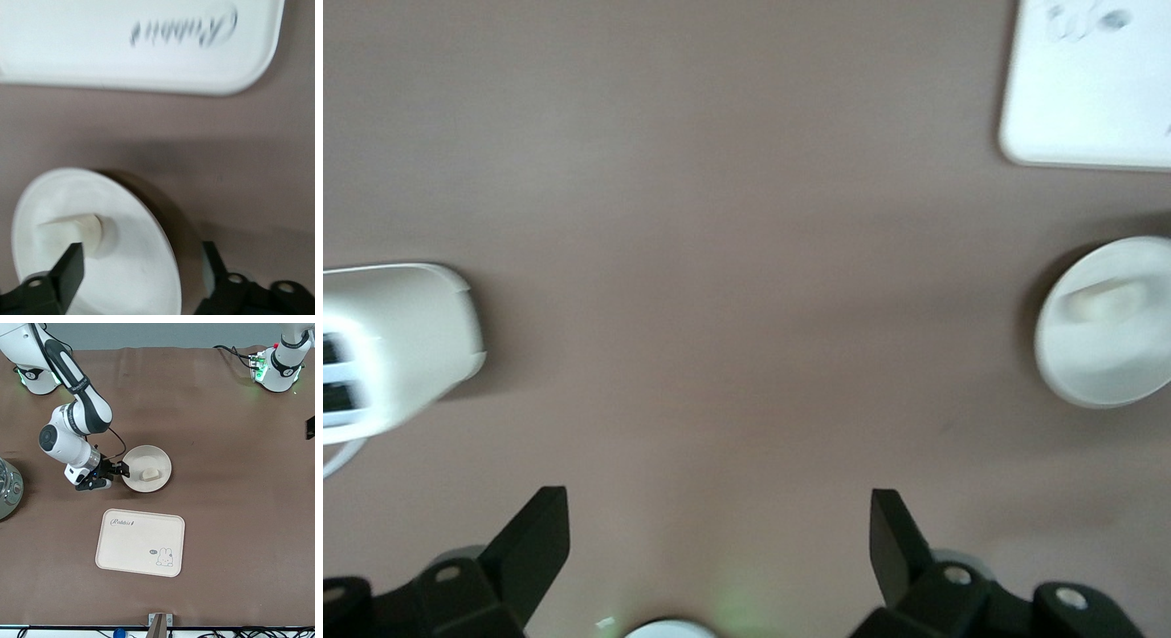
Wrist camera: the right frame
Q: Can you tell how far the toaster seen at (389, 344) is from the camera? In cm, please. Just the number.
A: 42.2
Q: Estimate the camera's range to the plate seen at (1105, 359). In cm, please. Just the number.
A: 61.7
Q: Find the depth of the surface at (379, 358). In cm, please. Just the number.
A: 41.3
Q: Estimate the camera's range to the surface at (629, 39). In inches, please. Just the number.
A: 19.8
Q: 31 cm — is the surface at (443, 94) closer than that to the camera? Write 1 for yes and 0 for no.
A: 0
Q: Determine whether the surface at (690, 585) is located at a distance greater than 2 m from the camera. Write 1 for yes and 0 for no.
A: 0
